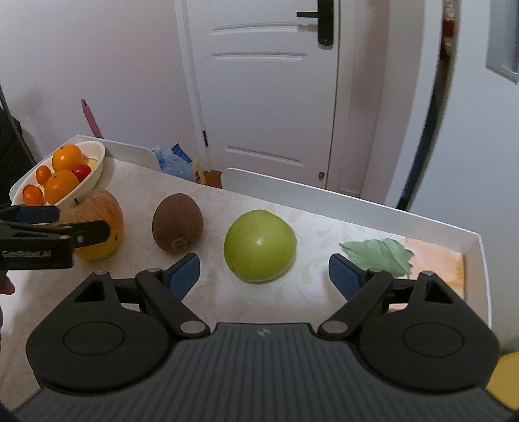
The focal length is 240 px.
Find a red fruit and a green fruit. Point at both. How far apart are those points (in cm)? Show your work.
Red fruit: pixel (81, 170), depth ≈ 29.1 cm
Green fruit: pixel (260, 242), depth ≈ 16.5 cm
Offset across the image ≈ 28.2 cm
Depth offset = 29.1 - 16.5 = 12.6 cm
Total distance = sqrt(offset across the image^2 + depth offset^2) = sqrt(28.2^2 + 12.6^2) = 30.9 cm
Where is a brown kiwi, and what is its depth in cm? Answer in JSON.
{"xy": [177, 226], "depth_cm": 19.8}
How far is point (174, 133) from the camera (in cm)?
125.4
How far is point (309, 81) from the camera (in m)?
0.945
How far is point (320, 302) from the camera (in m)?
0.173
